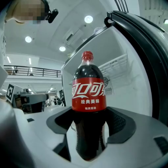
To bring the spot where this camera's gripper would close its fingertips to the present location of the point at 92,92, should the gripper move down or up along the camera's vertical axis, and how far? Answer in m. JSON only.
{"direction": "up", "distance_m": 0.036}

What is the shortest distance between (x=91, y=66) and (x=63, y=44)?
4969 millimetres

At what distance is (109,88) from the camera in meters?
0.301

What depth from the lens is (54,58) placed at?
4.392 m

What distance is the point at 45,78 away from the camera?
3.516 meters

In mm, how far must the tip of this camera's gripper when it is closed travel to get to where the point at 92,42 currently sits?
243

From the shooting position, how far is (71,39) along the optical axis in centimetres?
295.0

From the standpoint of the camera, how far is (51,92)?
611.7 centimetres

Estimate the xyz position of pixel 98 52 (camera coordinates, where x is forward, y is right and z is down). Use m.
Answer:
(0.231, 0.074, -0.172)

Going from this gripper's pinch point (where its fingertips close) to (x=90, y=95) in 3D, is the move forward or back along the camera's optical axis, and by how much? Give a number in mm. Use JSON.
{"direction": "back", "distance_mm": 30}

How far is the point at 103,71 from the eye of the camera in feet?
0.791

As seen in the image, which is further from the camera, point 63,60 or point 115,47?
point 63,60

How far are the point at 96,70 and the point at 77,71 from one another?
39 millimetres

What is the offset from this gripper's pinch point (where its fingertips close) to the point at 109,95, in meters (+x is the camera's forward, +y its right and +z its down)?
(0.194, 0.169, 0.031)

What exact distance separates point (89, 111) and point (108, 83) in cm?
28.4

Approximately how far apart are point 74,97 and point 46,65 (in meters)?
5.285

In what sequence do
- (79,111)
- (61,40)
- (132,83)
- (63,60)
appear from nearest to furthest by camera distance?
(79,111) < (132,83) < (61,40) < (63,60)

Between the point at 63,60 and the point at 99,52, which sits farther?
the point at 63,60

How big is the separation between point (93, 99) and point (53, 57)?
229.03 inches

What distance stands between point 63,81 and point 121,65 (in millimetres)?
350

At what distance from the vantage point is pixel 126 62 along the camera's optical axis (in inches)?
5.99

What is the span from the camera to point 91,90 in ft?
0.261

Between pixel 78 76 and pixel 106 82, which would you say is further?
pixel 106 82

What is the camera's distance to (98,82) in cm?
8.6

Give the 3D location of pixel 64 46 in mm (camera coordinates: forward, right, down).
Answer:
(3600, -1759, -3248)

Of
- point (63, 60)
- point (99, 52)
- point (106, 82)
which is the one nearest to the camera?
point (99, 52)

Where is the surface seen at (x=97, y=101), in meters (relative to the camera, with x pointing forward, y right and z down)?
(0.077, 0.022, 0.029)
